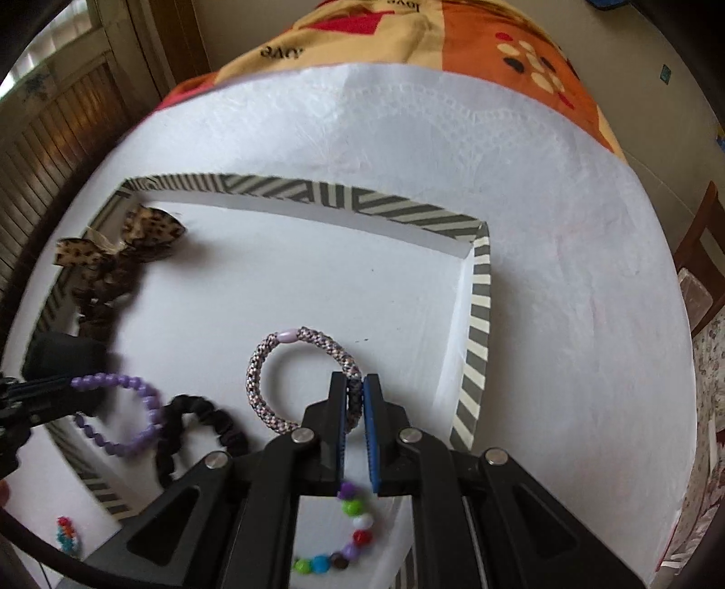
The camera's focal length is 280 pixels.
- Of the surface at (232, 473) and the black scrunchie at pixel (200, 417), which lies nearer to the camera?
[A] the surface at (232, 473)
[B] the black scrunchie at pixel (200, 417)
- [A]
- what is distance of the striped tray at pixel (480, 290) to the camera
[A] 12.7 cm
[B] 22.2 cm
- [A]
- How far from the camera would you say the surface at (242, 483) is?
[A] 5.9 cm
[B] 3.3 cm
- [A]
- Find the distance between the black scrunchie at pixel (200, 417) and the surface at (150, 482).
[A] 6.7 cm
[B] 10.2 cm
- [A]
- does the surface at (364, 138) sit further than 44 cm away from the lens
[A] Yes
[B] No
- [B]
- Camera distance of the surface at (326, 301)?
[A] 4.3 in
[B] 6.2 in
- [B]
